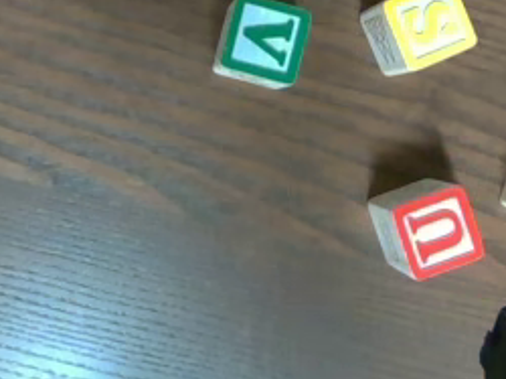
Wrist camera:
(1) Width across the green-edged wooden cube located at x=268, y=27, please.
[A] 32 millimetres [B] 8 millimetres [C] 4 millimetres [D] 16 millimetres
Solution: A
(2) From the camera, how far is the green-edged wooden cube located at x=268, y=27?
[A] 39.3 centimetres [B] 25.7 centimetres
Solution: B
